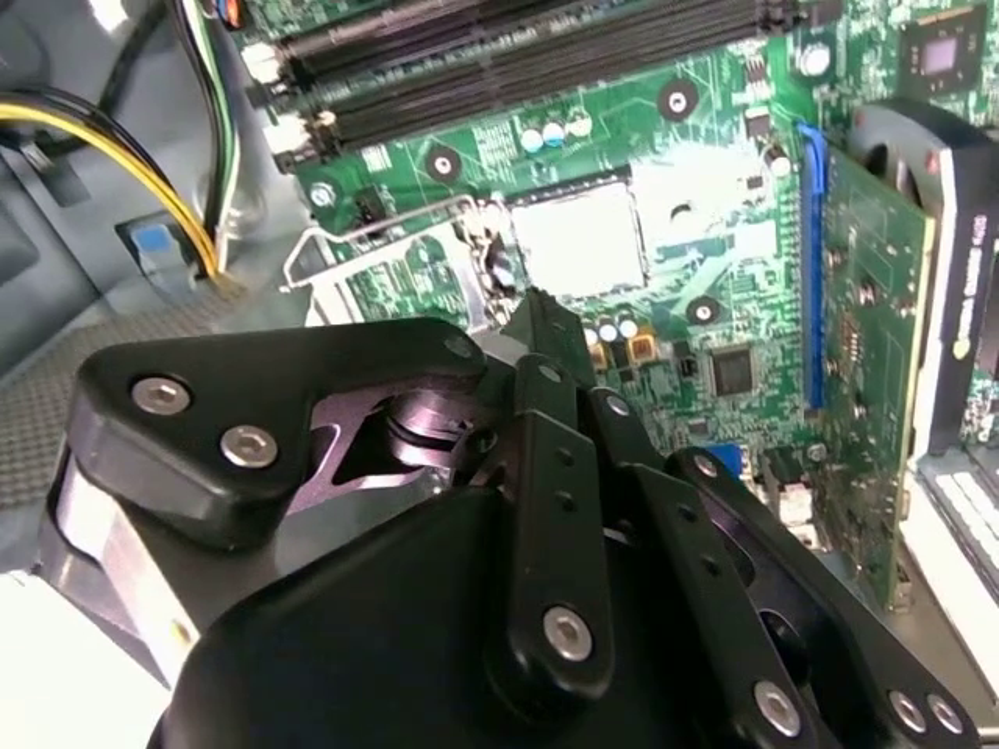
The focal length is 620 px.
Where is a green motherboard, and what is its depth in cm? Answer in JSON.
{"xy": [647, 186], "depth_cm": 20.1}
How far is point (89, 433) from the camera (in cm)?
6.9
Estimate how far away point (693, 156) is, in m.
0.19
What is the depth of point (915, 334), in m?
0.14
